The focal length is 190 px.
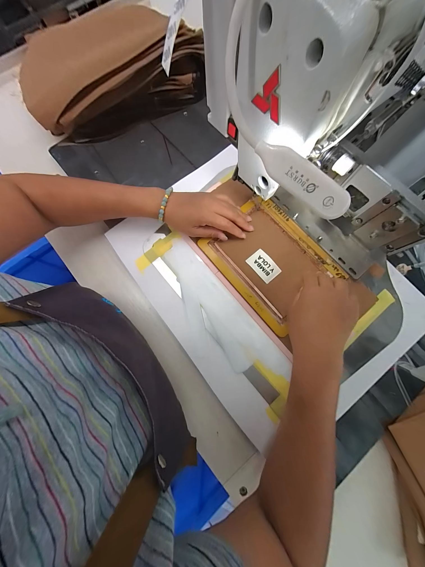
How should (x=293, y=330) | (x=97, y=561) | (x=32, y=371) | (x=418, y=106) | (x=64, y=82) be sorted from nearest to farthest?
(x=97, y=561), (x=32, y=371), (x=293, y=330), (x=418, y=106), (x=64, y=82)

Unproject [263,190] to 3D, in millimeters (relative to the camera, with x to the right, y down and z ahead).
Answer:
(74, -136, 274)

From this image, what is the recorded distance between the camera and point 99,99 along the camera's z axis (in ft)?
1.33

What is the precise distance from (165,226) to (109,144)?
11.13 inches

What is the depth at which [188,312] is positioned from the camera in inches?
13.03

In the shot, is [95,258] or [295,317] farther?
[95,258]

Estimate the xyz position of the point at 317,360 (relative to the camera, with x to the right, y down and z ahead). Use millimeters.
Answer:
(130, 96, 233)

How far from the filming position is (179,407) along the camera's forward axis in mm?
265

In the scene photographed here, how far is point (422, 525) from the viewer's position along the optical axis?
26.4 cm

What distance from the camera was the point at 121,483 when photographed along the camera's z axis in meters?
0.17

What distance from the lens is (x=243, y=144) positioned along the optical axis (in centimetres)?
25.0

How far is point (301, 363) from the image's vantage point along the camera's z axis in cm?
24.2

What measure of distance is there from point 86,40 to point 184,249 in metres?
0.52

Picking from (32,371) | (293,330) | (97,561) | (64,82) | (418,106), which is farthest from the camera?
(64,82)

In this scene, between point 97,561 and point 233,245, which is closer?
point 97,561

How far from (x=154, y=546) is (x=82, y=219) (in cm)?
41.4

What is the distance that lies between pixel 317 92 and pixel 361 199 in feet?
0.83

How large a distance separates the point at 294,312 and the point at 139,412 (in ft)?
0.75

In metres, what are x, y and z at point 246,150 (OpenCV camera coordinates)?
(0.047, -0.181, 0.254)

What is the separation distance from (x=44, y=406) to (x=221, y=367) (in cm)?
22.3

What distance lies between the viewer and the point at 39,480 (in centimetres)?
13.4

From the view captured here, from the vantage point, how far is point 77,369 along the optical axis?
0.20m
